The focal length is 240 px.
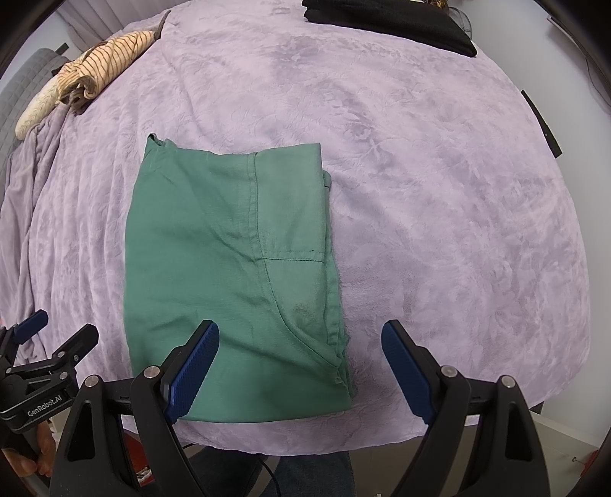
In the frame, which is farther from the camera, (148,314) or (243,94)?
(243,94)

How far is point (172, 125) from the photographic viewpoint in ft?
1.035

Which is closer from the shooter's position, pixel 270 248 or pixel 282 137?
pixel 270 248

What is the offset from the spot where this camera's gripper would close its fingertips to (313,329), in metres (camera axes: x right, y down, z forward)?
(0.010, 0.027, 0.082)

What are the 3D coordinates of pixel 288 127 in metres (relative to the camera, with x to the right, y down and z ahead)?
(-0.019, -0.190, 0.298)

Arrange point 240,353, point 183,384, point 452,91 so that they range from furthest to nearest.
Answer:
point 452,91 > point 240,353 > point 183,384

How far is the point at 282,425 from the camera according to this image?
219mm

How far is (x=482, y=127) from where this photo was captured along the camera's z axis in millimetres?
256

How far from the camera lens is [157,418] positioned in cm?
4.8

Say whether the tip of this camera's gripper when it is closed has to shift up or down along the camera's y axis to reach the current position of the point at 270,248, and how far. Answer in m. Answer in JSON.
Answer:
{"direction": "up", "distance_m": 0.048}

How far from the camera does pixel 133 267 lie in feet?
0.763

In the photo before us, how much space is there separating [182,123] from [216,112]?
2.49 inches

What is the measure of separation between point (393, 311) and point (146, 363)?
288 millimetres

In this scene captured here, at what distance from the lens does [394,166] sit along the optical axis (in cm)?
27.1

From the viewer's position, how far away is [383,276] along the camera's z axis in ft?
0.784

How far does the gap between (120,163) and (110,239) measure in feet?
0.512

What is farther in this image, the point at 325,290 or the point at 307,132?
the point at 307,132

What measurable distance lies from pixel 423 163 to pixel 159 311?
0.374m

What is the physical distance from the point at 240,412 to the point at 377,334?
173 mm

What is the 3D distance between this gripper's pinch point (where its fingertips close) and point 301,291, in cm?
8.5

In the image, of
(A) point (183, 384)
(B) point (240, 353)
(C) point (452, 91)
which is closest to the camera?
(A) point (183, 384)

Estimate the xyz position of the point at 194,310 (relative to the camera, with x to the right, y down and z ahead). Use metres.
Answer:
(-0.109, 0.051, 0.220)

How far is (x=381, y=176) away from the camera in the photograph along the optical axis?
0.890ft

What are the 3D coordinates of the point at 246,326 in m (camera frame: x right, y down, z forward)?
(-0.052, 0.063, 0.216)

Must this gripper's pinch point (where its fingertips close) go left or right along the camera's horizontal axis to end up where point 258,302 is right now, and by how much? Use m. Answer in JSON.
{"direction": "left", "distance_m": 0.042}

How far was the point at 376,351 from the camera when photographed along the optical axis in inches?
9.29

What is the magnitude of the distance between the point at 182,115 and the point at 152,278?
0.290 metres
